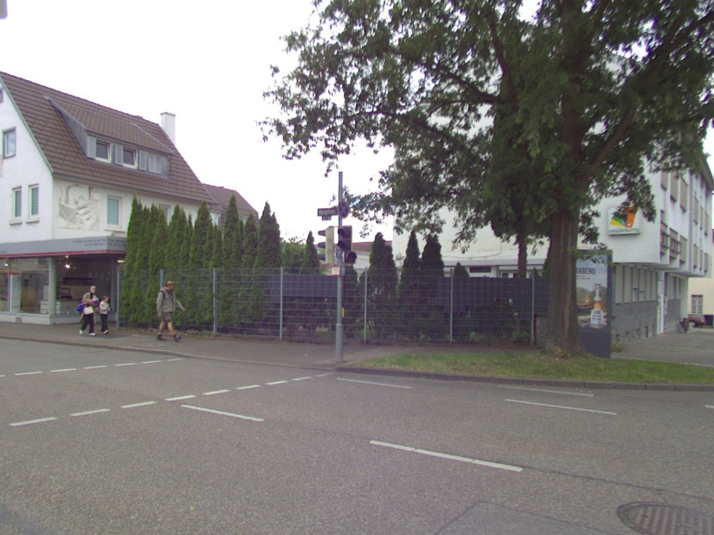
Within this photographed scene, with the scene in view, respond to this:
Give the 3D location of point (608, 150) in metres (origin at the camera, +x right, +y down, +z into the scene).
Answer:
(4.98, -2.26, 11.21)

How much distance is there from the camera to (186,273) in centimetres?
1712

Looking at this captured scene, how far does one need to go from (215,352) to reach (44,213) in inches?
516

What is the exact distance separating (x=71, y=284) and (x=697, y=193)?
128 feet

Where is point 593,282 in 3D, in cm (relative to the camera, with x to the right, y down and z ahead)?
(553, 35, 1310)

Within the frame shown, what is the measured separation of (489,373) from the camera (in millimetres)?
10528

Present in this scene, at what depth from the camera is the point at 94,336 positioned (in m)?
16.9

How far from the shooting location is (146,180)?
25.7 meters

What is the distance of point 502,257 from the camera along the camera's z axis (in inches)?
946

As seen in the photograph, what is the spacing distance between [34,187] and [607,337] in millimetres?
22443

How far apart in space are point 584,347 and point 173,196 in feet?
69.7

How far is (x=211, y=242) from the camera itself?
1693 centimetres

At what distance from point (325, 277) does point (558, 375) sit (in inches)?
281

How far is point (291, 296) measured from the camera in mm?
15322

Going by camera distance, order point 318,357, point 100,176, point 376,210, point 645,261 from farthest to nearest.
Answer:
point 100,176
point 645,261
point 376,210
point 318,357

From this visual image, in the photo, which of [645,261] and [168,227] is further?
[645,261]

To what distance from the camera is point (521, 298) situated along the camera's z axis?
1597 cm

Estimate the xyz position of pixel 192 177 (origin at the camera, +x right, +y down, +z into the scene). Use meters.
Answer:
(-9.48, -5.01, 29.57)

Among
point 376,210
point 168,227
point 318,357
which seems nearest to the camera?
point 318,357

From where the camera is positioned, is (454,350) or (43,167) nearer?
(454,350)

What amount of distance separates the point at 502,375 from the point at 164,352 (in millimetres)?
8173

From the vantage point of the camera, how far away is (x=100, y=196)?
75.8 feet

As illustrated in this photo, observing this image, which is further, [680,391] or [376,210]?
[376,210]
